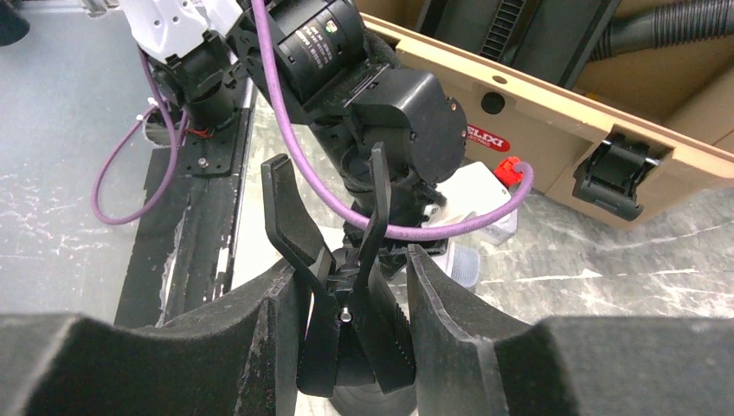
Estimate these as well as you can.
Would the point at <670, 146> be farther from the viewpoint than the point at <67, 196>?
No

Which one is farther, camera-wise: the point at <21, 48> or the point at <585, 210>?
The point at <21, 48>

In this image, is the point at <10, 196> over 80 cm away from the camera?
No

